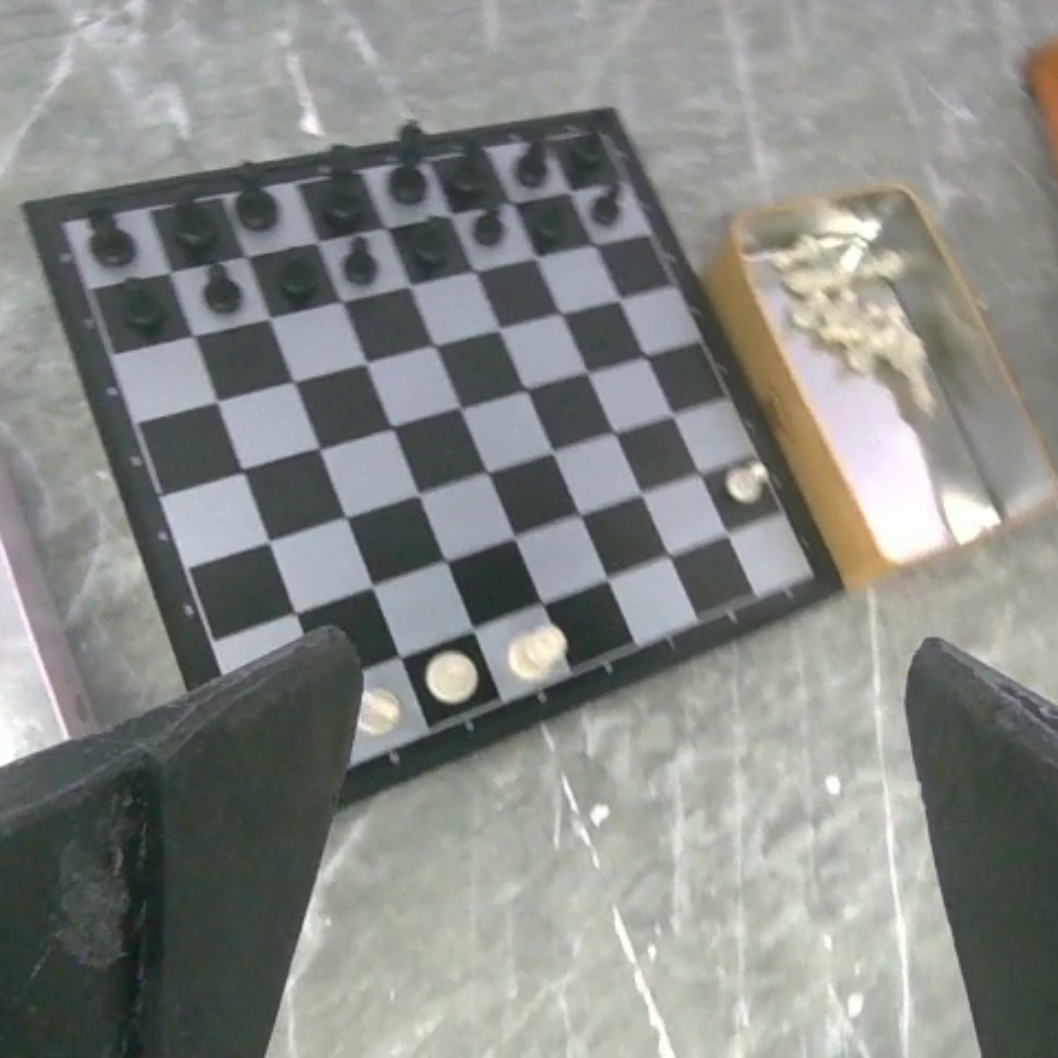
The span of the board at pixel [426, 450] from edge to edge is 28 cm.
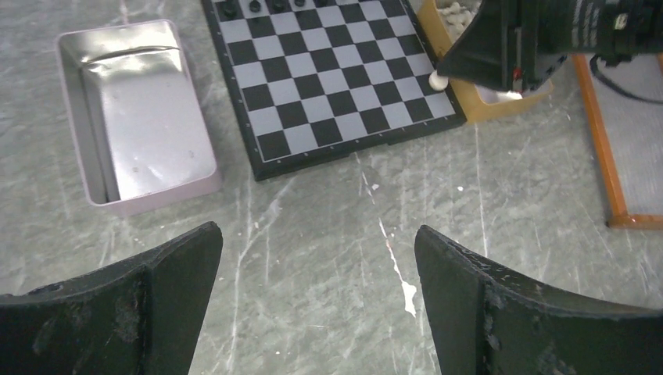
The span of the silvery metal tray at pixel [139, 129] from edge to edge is 13 cm.
